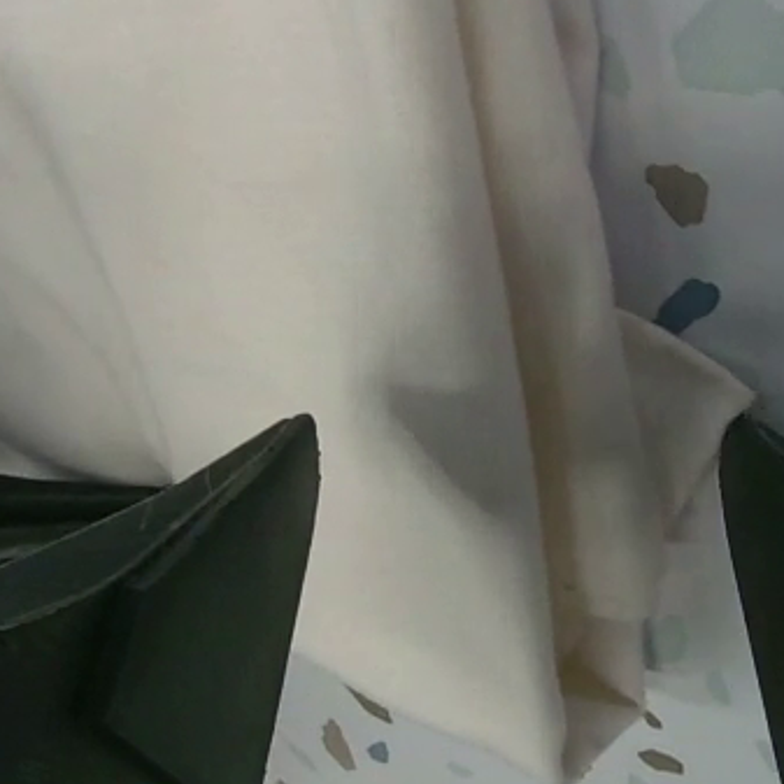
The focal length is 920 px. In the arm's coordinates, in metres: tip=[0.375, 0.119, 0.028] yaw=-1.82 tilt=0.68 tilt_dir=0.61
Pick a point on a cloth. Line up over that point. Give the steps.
Cloth: at (177, 73)
Where the gripper would land: (517, 440)
Error right in the picture ≈ -0.062 m
Error up in the picture ≈ 0.054 m
Picture right, in the arm's axes = (cos(yaw), sin(yaw)) = (cos(-1.82), sin(-1.82)) = (-0.247, -0.969)
Picture up, in the arm's axes = (-sin(yaw), cos(yaw)) = (0.969, -0.247)
Move = error right × picture right + error up × picture up = -0.062 × (-0.247, -0.969) + 0.054 × (0.969, -0.247) = (0.068, 0.047) m
Goal = tip + move = (0.375, 0.119) + (0.068, 0.047) = (0.443, 0.166) m
Distance to move = √(0.068² + 0.047²) = 0.083 m
Lined up already (within 0.02 m)? 0.083 ≥ 0.02, so no
